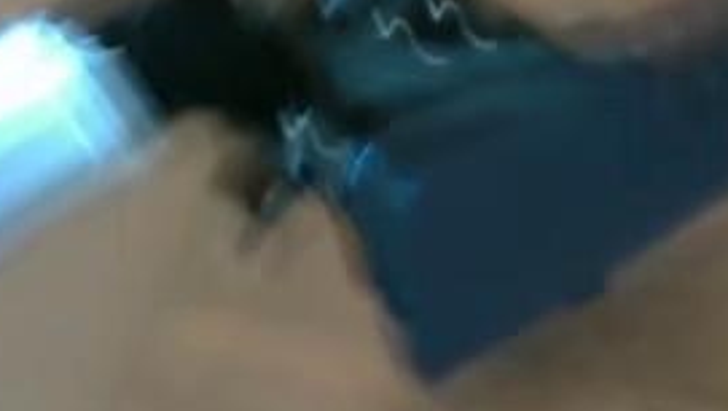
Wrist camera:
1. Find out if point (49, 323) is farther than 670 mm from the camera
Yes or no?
yes
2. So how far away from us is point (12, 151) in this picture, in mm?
325 mm
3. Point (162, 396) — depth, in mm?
966 mm
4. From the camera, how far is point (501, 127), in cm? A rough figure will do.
29 cm
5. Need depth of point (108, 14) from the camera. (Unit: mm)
339 mm
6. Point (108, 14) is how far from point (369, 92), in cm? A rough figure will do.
10 cm
